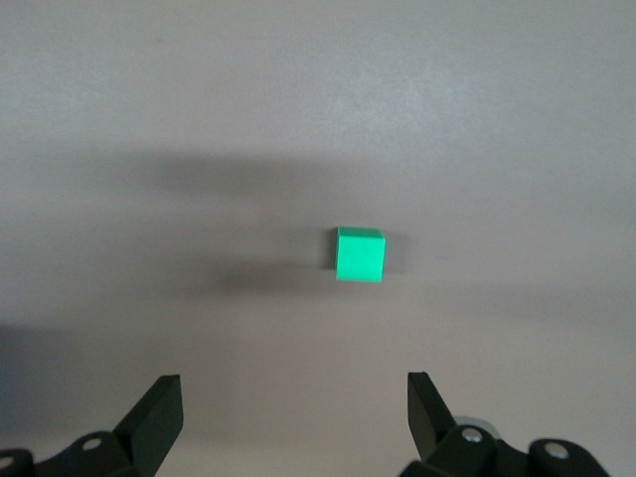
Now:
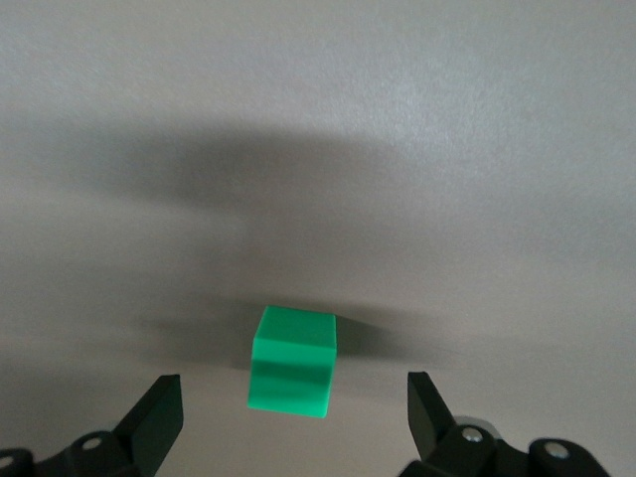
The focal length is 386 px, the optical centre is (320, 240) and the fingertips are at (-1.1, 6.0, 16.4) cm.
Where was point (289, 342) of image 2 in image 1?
[362, 237]
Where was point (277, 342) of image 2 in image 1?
[351, 237]
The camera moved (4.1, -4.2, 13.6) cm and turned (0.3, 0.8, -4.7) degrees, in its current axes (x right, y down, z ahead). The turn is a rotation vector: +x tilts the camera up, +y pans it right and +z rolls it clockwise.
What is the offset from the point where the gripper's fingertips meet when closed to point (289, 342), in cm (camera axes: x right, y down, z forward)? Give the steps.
In image 1: (362, 237)
Lens distortion: small
With the camera's turn undone = (362, 237) rotated by (-0.3, -0.8, 4.7) degrees = (357, 242)
Shift in y = 242 - 342 = -100 px
Pixels from centre = 242 - 240 = 2 px
Depth = (focal length * move down - pixels from centre * move ahead) / shift = (386 * (-4.2) - 2 * 13.6) / (-100) = (-1621.2 - 27.2) / (-100) = -1648.4 / (-100) = 16.5 cm
Right of the camera = (x - centre x) * depth / focal length = (289 - 320) * 16.5 / 386 = -1.3 cm
Down from the camera = (y - centre y) * depth / focal length = (342 - 240) * 16.5 / 386 = 4.4 cm
Offset = (right, down, depth) - fingertips = (-1.3, 4.4, 16.5) - (-1.1, 6.0, 16.4) = (-0.2, -1.6, 0.1) cm
Would closing now pinch that exact spot? maybe
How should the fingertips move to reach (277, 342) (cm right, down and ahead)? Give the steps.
In image 1: (351, 237)
Lens distortion: small
With the camera's turn undone = (351, 237) rotated by (-0.3, -0.8, 4.7) degrees = (346, 241)
Shift in y = 241 - 342 = -101 px
Pixels from centre = 241 - 240 = 1 px
Depth = (focal length * move down - pixels from centre * move ahead) / shift = (386 * (-4.2) - 1 * 13.6) / (-101) = (-1621.2 - 13.6) / (-101) = -1634.8 / (-101) = 16.2 cm
Right of the camera = (x - centre x) * depth / focal length = (277 - 320) * 16.2 / 386 = -1.8 cm
Down from the camera = (y - centre y) * depth / focal length = (342 - 240) * 16.2 / 386 = 4.3 cm
Offset = (right, down, depth) - fingertips = (-1.8, 4.3, 16.2) - (-1.1, 6.0, 16.4) = (-0.7, -1.7, -0.2) cm
Would closing now pinch that exact spot? maybe
